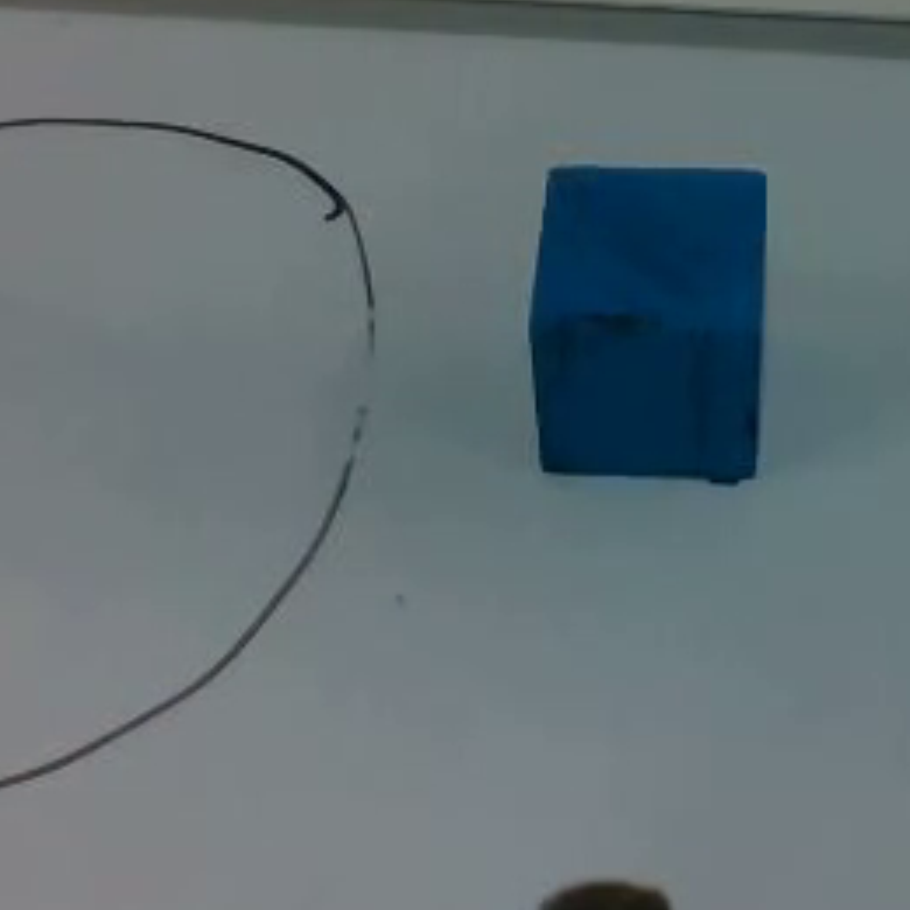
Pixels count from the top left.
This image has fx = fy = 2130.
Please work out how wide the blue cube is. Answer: About 49mm across.
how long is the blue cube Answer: Approximately 69mm.
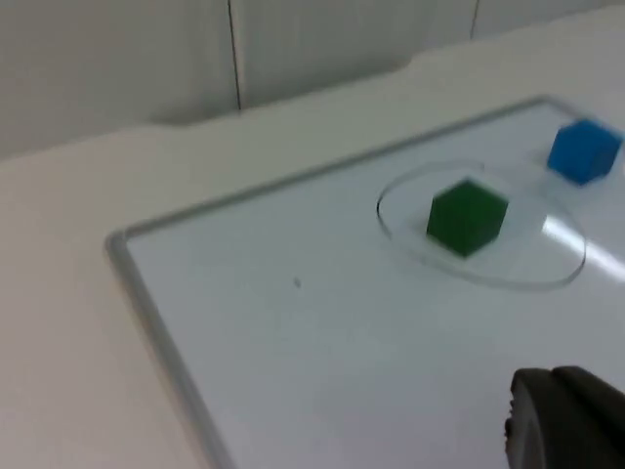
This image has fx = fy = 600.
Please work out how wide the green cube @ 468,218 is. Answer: About 73mm across.
